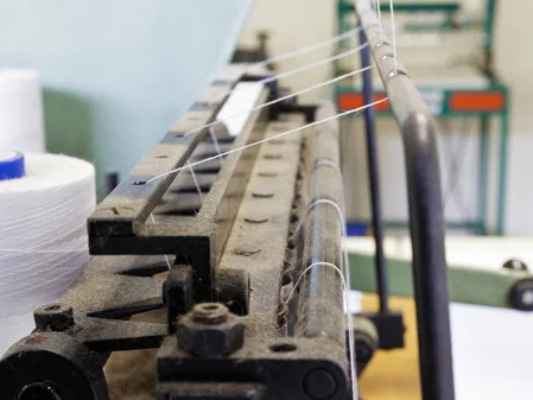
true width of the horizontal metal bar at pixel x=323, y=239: 2.3 cm.
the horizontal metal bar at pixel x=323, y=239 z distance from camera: 85.9 cm.
